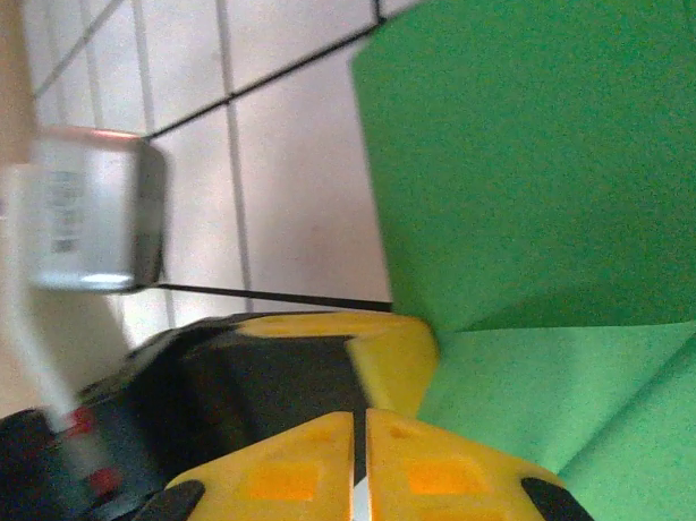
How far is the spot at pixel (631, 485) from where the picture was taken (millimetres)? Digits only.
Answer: 115
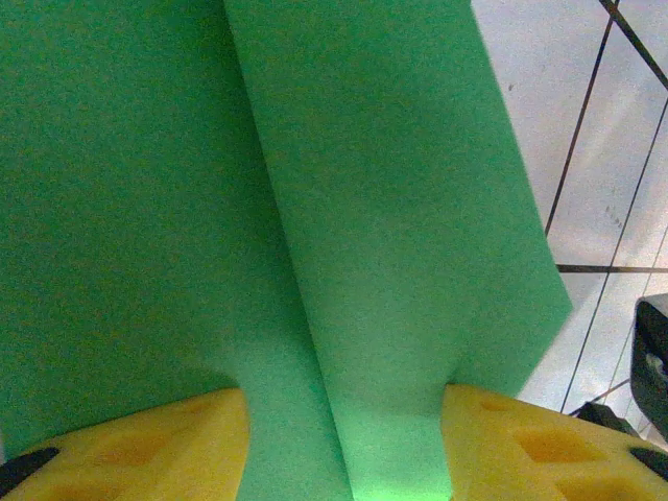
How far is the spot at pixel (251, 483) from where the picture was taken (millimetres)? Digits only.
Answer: 93
